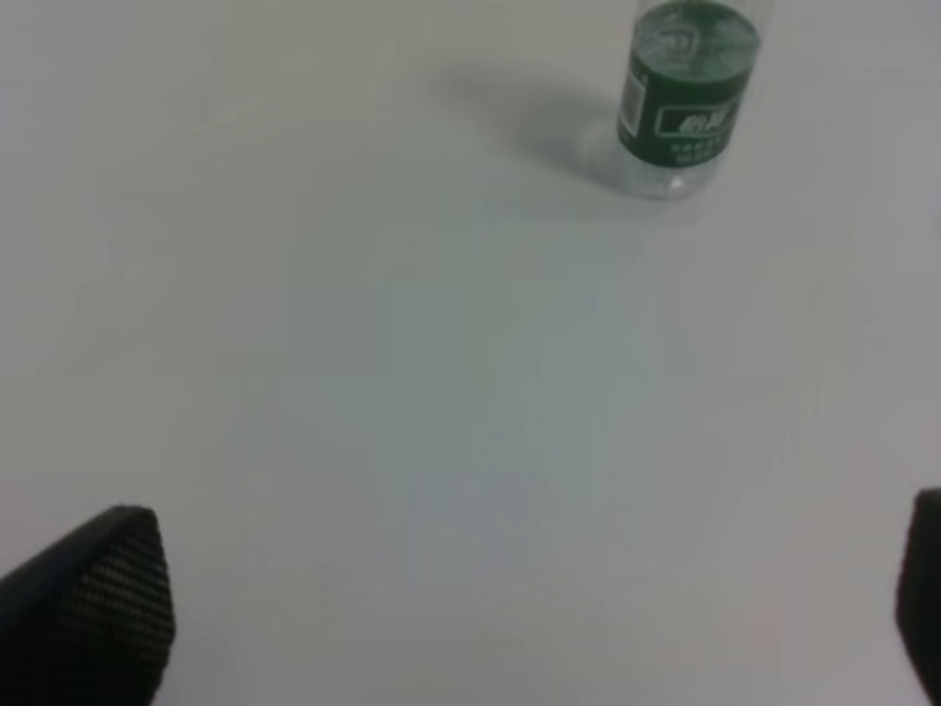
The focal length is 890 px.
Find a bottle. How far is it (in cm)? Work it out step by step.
Pixel: (694, 47)
Opposite edges: (625, 84), (740, 104)
Span in pixels = sqrt((740 - 625)^2 + (104 - 84)^2) = 117 px
Real span: about 5.3 cm
Distance from the camera = focal length * real span / span in pixels = 890 * 5.3 / 117 = 40.3 cm
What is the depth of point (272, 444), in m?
0.365
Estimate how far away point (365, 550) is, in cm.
33.5
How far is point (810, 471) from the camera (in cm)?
35.7
